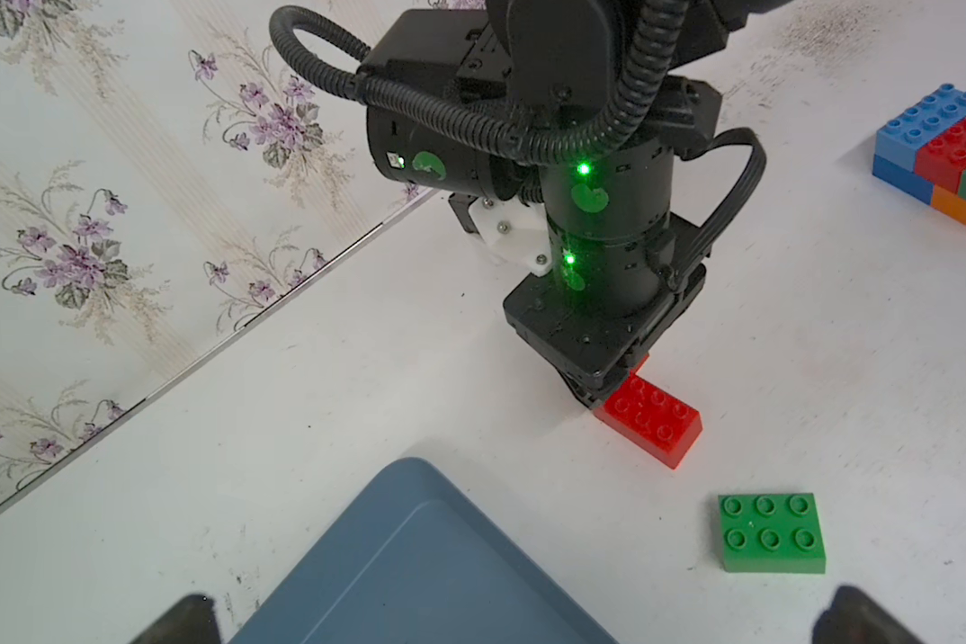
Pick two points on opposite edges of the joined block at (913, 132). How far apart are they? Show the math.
True size ~ 6.8 cm
Edges: (886, 159), (958, 90)
Size in pixels = sqrt((958 - 886)**2 + (159 - 90)**2) = 100 px
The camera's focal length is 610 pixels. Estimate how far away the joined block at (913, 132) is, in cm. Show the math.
Distance = focal length * true size / size in pixels = 610 * 6.8 / 100 = 41.5 cm
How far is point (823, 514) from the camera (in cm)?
32.3
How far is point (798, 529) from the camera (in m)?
0.302
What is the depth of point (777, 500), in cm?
31.7
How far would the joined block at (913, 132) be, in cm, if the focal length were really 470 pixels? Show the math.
Distance = focal length * true size / size in pixels = 470 * 6.8 / 100 = 32.0 cm
